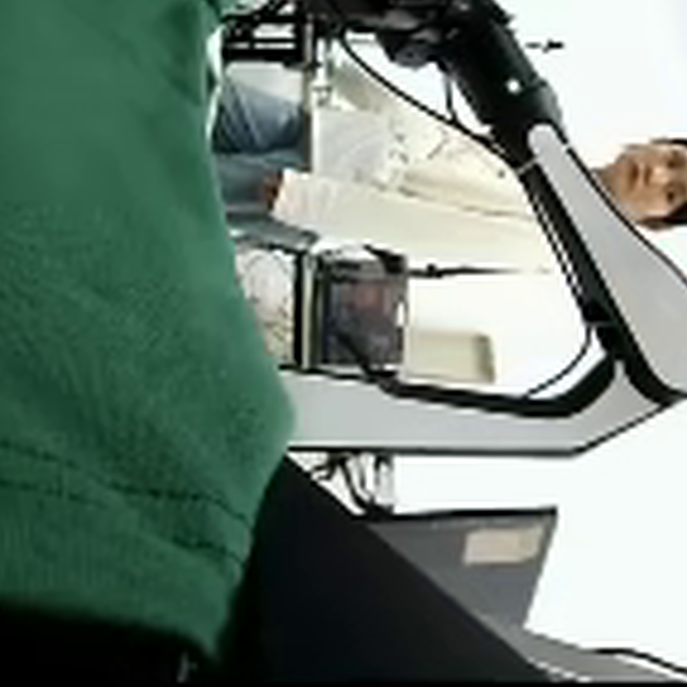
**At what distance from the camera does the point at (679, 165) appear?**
206 cm.

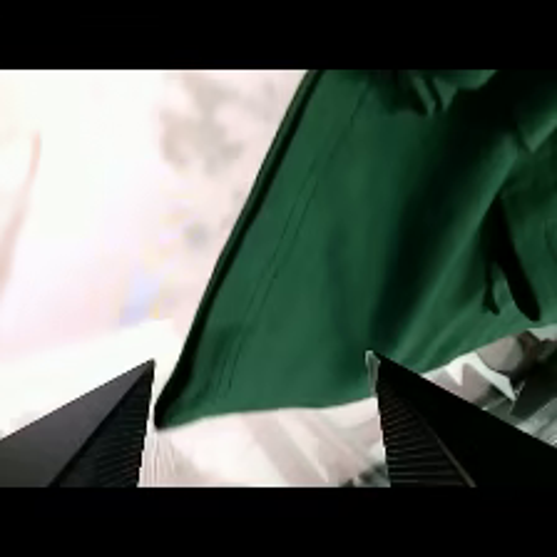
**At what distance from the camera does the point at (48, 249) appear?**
14 cm.

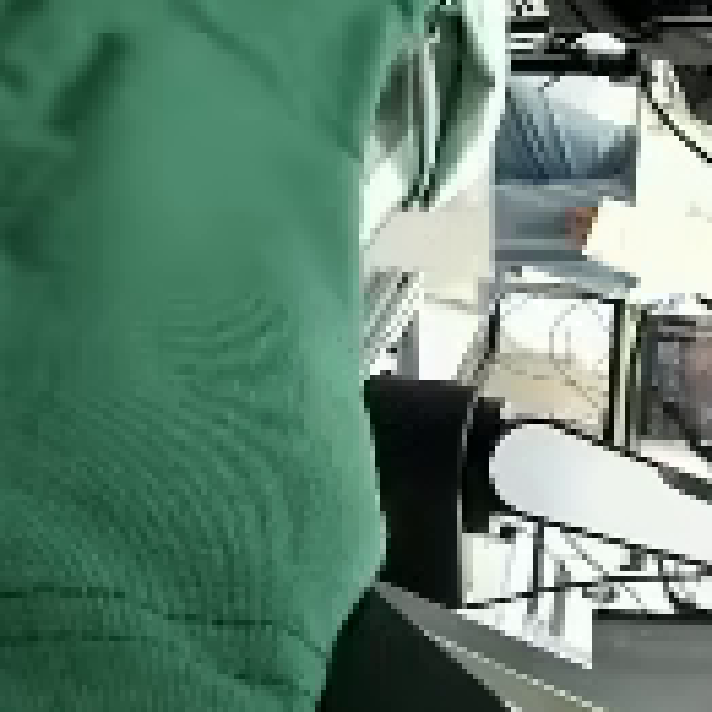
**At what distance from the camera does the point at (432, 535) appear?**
77 cm.

